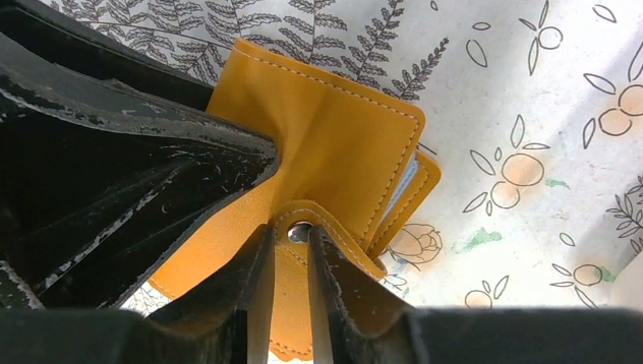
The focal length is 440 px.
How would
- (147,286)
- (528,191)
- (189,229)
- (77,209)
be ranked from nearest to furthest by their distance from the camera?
(77,209) → (189,229) → (528,191) → (147,286)

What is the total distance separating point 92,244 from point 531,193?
13.4 cm

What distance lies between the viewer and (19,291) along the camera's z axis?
84 millimetres

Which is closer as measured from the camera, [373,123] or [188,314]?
[188,314]

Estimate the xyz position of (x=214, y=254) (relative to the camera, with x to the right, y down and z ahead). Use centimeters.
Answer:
(-4.0, 2.7, 16.3)

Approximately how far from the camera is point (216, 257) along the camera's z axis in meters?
0.163

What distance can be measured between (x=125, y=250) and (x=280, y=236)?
2.01 inches

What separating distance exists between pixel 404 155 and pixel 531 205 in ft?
0.157

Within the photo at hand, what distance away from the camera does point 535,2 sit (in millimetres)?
135

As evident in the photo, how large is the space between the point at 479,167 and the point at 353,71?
2.10 inches

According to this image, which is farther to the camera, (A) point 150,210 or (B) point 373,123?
(B) point 373,123

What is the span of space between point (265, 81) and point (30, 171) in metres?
0.073

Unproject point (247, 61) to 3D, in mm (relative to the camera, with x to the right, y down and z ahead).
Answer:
(-23, -38, 137)

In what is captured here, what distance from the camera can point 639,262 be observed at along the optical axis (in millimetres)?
140

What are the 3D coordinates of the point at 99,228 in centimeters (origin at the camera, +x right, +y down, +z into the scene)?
(-5.3, 1.1, 10.0)

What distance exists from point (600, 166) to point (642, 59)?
33 millimetres

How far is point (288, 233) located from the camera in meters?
0.148

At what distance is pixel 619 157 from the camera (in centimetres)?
14.2

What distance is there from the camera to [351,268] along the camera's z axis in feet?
0.334

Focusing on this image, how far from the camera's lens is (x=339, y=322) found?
70mm

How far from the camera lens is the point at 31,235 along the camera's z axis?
9.3cm

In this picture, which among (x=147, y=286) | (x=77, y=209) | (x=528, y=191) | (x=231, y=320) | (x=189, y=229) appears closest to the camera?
(x=231, y=320)

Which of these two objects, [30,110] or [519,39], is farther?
[519,39]
